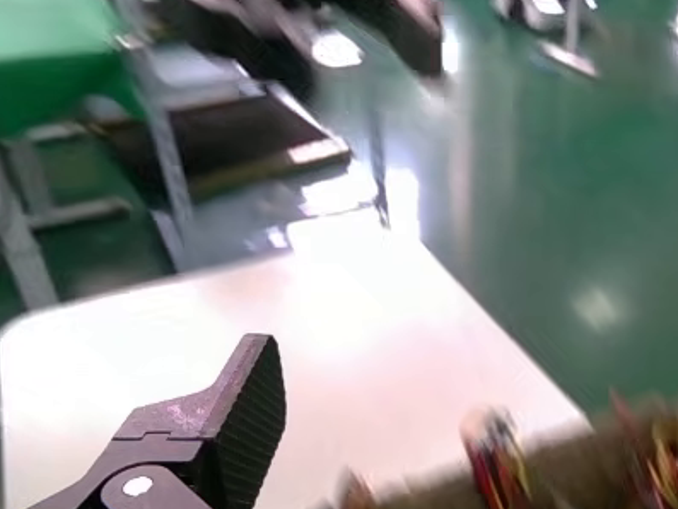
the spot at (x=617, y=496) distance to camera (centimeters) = 42.4
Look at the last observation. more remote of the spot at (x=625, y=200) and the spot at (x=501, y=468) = spot at (x=625, y=200)
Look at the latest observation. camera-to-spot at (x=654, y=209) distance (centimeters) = 232.1
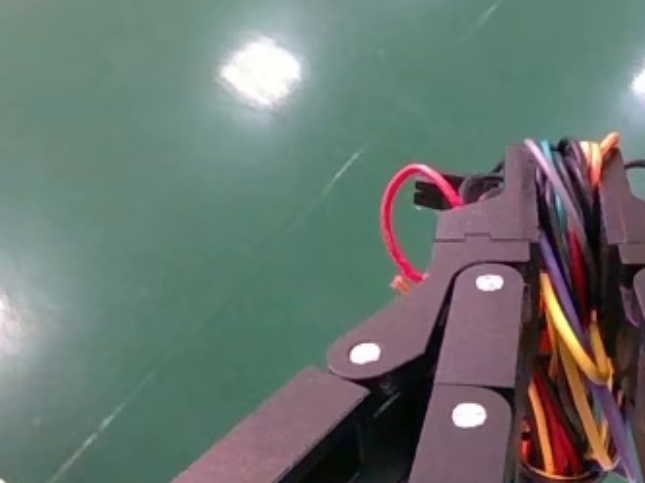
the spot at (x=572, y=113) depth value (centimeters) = 177.9
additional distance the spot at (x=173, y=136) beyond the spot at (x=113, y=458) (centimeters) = 30.7
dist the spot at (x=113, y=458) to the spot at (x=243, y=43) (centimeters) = 81.4
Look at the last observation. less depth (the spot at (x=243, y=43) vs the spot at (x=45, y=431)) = spot at (x=45, y=431)
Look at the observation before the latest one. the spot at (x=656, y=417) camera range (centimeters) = 41.7
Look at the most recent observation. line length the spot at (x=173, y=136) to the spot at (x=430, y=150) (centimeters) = 46.2
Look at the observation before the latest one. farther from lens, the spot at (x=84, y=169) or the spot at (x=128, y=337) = spot at (x=84, y=169)
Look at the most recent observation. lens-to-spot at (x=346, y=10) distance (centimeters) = 178.0
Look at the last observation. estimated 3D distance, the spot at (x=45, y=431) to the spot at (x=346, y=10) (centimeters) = 100.6
